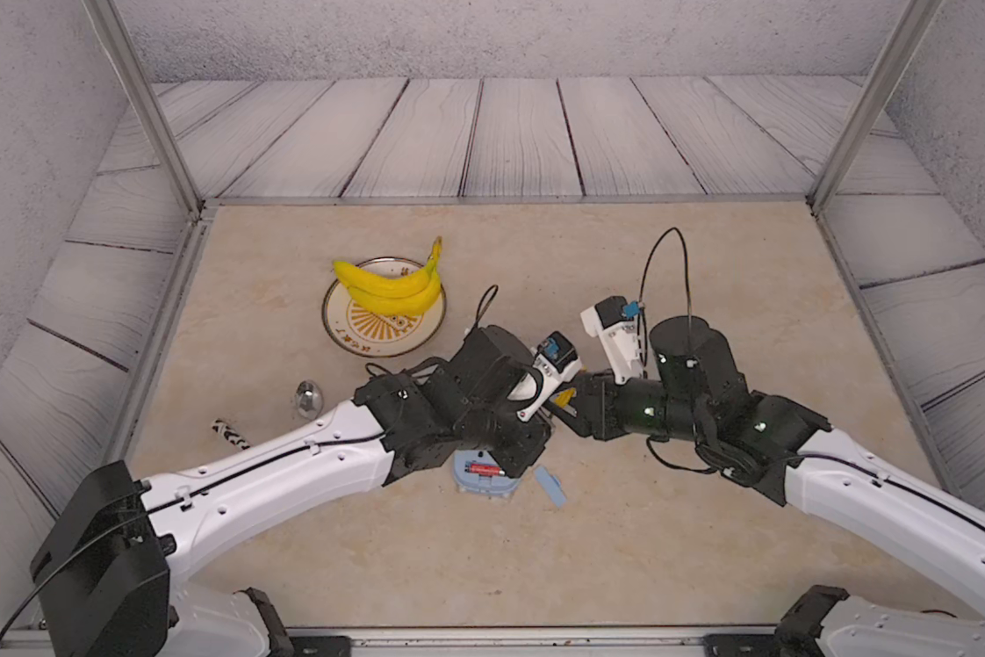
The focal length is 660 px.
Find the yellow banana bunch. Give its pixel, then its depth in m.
(403, 294), 1.041 m
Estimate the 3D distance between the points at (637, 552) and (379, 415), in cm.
47.3
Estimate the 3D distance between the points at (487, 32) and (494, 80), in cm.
8.7
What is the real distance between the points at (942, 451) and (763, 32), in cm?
67.0
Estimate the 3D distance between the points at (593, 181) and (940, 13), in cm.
57.2
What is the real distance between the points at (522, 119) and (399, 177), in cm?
25.8
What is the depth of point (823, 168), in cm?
121.4
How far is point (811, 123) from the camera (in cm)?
115.2
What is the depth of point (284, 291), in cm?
111.2
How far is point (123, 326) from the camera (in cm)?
104.5
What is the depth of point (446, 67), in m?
1.065
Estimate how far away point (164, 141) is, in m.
1.137
